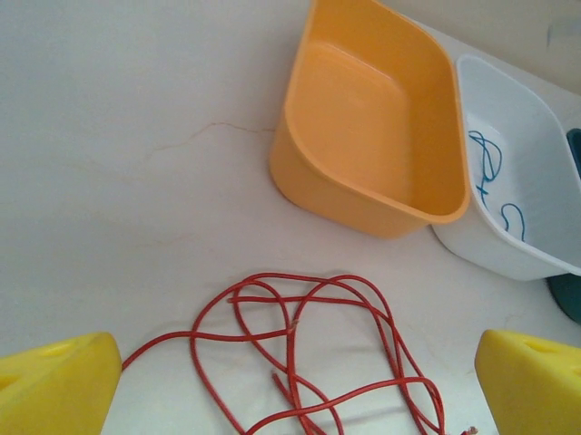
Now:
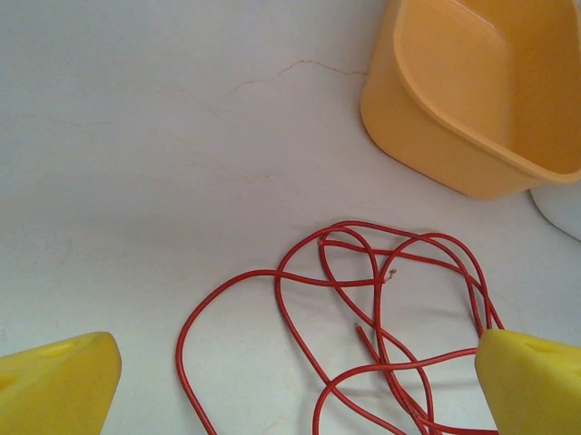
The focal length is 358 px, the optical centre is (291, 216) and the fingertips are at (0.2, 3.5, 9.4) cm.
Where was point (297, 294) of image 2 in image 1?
[213, 350]
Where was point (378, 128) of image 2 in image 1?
[285, 183]
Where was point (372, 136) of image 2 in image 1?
[281, 190]
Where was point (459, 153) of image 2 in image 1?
[355, 204]
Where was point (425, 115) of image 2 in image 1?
[318, 175]
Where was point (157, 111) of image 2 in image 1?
[66, 186]
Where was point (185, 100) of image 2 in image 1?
[96, 171]
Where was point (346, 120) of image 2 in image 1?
[257, 176]
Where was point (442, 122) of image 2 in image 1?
[332, 181]
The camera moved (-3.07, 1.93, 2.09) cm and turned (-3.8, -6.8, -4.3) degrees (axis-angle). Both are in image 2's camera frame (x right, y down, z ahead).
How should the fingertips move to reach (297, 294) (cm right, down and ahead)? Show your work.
Same point in image 1: (213, 350)
Lens distortion: small
Corrected for the turn = (213, 350) rotated by (3.8, 6.8, 4.3) degrees = (249, 317)
Parallax in x = 249 - 297 = -48 px
Pixels from centre = 249 - 291 = -42 px
Depth = (focal length * move right - pixels from centre * move ahead) / parallax = (358 * (-3.07) - (-42) * 2.09) / (-48) = (-1099.06 - (-87.78)) / (-48) = -1011.28 / (-48) = 21.1 cm
Right of the camera = (x - centre x) * depth / focal length = (297 - 291) * 21.1 / 358 = 0.4 cm
Down from the camera = (y - centre y) * depth / focal length = (294 - 216) * 21.1 / 358 = 4.6 cm
From the fingertips = (right, down, depth) - fingertips = (0.4, 4.6, 21.1) - (0.2, 3.5, 9.4) = (0.2, 1.1, 11.7) cm
If I closed now, would that point be between the fingertips? no
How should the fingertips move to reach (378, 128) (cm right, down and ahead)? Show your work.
Same point in image 1: (285, 183)
Lens distortion: small
Corrected for the turn = (285, 183) rotated by (3.8, 6.8, 4.3) degrees = (331, 160)
Parallax in x = 331 - 378 = -47 px
Pixels from centre = 331 - 291 = 40 px
Depth = (focal length * move right - pixels from centre * move ahead) / parallax = (358 * (-3.07) - 40 * 2.09) / (-47) = (-1099.06 - 83.6) / (-47) = -1182.66 / (-47) = 25.2 cm
Right of the camera = (x - centre x) * depth / focal length = (378 - 291) * 25.2 / 358 = 6.1 cm
Down from the camera = (y - centre y) * depth / focal length = (128 - 216) * 25.2 / 358 = -6.2 cm
From the fingertips = (right, down, depth) - fingertips = (6.1, -6.2, 25.2) - (0.2, 3.5, 9.4) = (5.9, -9.7, 15.8) cm
If I closed now, would that point be between the fingertips? no
